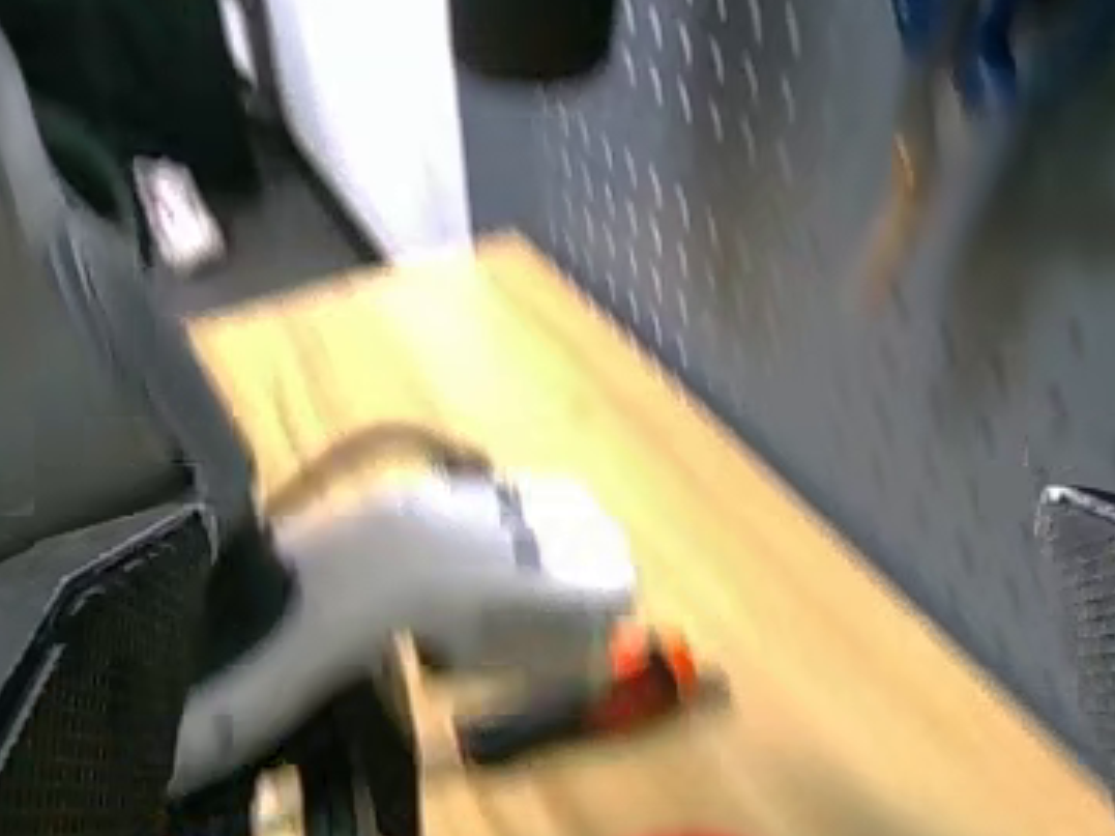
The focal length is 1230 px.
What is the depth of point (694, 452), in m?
0.541
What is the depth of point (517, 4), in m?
0.430
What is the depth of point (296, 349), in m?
0.653
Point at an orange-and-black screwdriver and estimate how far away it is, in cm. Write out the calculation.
Location: (650, 682)
Opposite edges: (464, 762), (689, 650)
Size in pixels = √((689 − 464)² + (762 − 650)²) = 251 px
True size ≈ 9.0 cm
Distance from the camera = focal length × true size ÷ size in pixels = 1230 × 9.0 ÷ 251 = 44.1 cm
